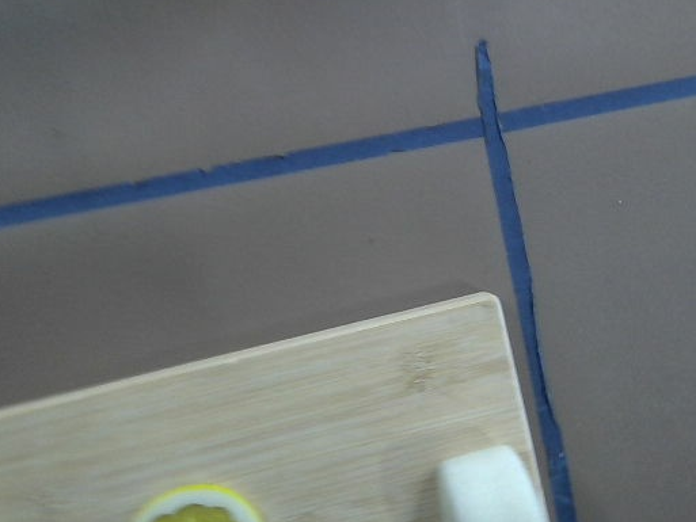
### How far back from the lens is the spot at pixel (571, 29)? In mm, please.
301 millimeters.

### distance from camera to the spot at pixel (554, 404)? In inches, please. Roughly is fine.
12 inches.

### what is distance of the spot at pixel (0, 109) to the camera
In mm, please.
287 millimeters.

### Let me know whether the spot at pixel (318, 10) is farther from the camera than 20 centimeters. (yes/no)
Yes.

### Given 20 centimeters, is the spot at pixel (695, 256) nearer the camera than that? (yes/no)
No.

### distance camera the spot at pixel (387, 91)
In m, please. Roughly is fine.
0.30 meters.

